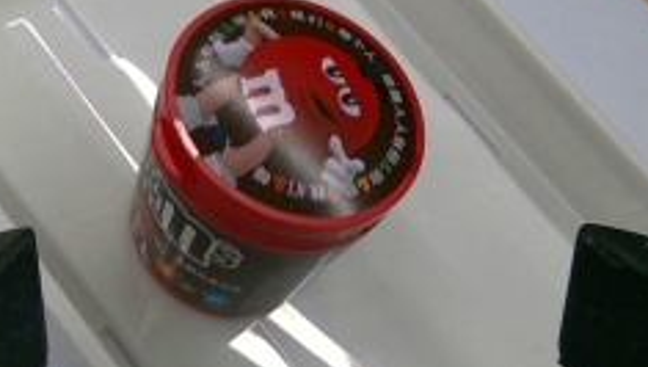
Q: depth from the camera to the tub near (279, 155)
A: 13.0 centimetres
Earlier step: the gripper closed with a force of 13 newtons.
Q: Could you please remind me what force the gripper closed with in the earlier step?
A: The gripper closed with a force of 13 newtons.
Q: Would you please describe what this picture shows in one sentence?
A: A round M&M's container with a red-rimmed lid showing a red cartoon character sits on a shiny white surface, with two dark gripper fingers at the lower edges of the view.
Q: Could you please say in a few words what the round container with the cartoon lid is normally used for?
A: Holding candy.
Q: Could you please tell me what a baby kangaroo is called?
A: A joey.
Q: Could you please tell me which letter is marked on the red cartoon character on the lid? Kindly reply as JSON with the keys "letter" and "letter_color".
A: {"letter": "m", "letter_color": "white"}
